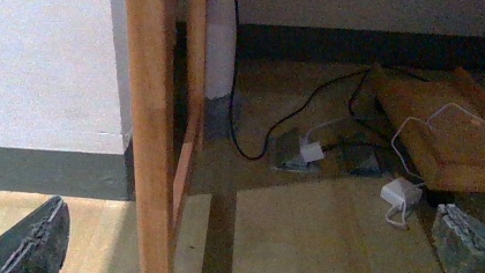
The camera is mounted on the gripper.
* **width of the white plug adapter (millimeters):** 67
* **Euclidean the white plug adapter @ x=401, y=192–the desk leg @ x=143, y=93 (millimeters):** 682
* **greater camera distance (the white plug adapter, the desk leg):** white plug adapter
